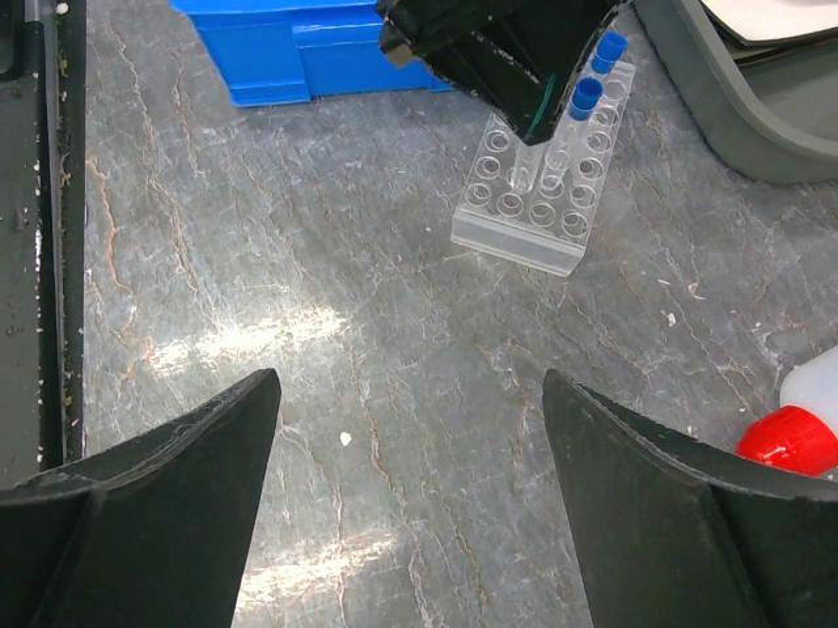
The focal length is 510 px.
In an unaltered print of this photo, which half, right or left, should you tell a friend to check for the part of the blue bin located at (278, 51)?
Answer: Left
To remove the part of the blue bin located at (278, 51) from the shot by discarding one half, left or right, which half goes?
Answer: Left
